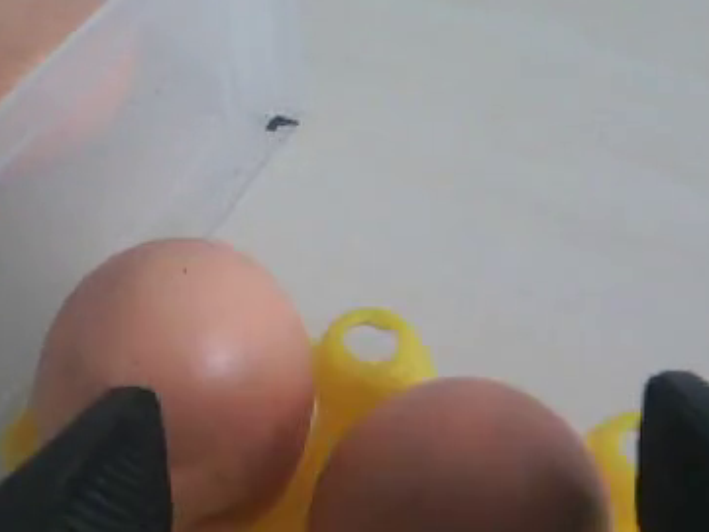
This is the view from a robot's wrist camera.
Q1. Give me the range from the camera to the spot at pixel (197,460). Give it in inches. Roughly is fine. Just the number.
A1. 4

Q2. Depth comparison between the spot at pixel (452,44) and the spot at pixel (18,336): which is farther?
A2. spot at pixel (452,44)

Q3. I wonder if the spot at pixel (187,320) is further away from the camera than the spot at pixel (97,513). (yes/no)
A3. yes

Q4. Who's farther from the camera here, the spot at pixel (584,450) or the spot at pixel (503,95)?
A4. spot at pixel (503,95)

Q5. Estimate the real-world distance between the spot at pixel (503,95) and the spot at pixel (97,513). Give it in inches. Roughly is fine. Just the number.
A5. 8

